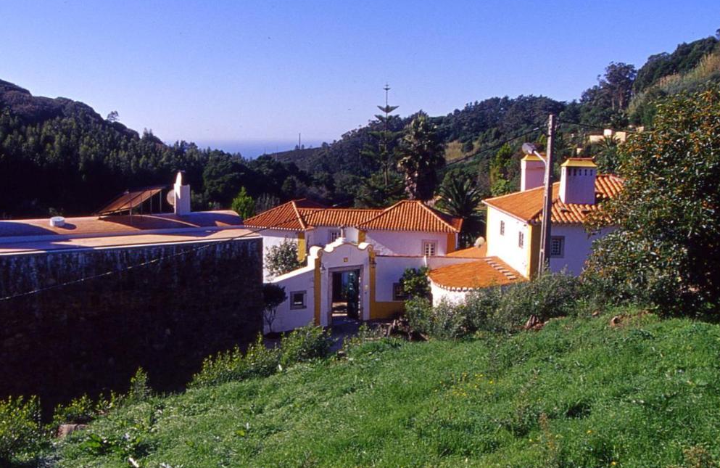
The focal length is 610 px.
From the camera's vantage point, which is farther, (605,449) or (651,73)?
(651,73)

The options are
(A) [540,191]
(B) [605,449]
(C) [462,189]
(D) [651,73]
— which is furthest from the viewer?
(D) [651,73]

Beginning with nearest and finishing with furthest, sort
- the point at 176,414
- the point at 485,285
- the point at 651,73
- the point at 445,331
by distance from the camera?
the point at 176,414
the point at 445,331
the point at 485,285
the point at 651,73

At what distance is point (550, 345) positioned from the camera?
8.44m

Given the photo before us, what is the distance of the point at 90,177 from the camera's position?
116 feet

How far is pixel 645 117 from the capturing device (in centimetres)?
3492

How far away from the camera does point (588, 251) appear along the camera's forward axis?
1692 cm

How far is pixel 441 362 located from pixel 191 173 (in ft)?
121

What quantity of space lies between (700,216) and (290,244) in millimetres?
17996

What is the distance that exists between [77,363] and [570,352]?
9.93 meters

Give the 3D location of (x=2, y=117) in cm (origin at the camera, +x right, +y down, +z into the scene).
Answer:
(-2301, -751, 3792)

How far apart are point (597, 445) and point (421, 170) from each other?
109 feet

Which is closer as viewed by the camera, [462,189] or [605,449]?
[605,449]

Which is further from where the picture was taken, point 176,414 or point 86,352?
point 86,352

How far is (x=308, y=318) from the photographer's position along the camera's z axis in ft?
63.2

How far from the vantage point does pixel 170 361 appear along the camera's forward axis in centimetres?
1385

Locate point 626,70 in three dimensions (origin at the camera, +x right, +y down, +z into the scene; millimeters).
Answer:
(29295, -18045, 67213)

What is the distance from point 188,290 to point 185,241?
4.04ft

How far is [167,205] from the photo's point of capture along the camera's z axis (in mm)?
22970

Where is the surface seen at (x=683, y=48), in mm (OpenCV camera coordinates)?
(33562, -19318, 63667)

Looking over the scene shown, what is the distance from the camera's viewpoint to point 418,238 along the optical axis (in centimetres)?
2379

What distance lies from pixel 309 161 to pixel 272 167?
2388 cm

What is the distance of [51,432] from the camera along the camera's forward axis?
29.5 feet
